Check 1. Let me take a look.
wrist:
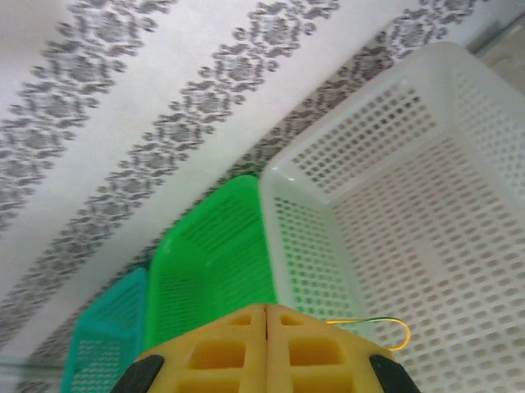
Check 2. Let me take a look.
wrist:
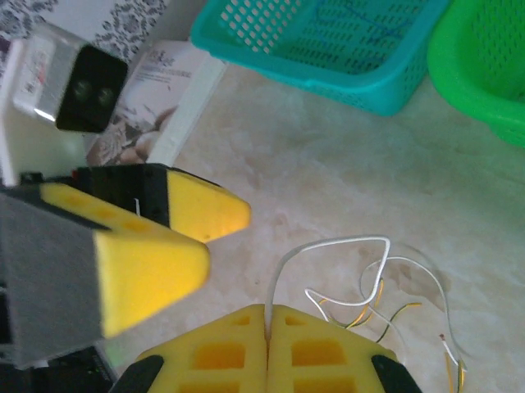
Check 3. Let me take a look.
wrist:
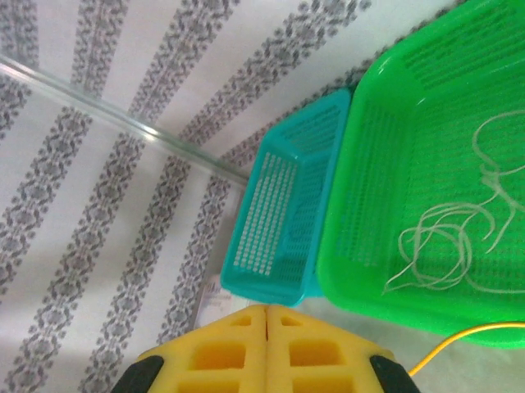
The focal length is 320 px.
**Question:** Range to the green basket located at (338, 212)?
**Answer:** 43.7 cm

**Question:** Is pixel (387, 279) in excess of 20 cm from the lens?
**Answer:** yes

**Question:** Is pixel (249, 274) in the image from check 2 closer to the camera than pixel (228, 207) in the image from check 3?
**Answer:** yes

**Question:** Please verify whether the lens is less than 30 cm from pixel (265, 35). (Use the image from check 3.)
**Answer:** no

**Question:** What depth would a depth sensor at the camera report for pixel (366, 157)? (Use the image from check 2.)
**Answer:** 31.6 cm

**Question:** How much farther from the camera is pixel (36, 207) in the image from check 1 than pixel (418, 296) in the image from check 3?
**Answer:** 9.9 cm

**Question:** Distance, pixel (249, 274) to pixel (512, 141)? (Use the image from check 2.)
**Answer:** 25.8 cm

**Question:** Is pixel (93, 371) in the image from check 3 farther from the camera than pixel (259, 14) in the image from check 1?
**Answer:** yes

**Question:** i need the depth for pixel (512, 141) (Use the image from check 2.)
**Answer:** 24.3 cm

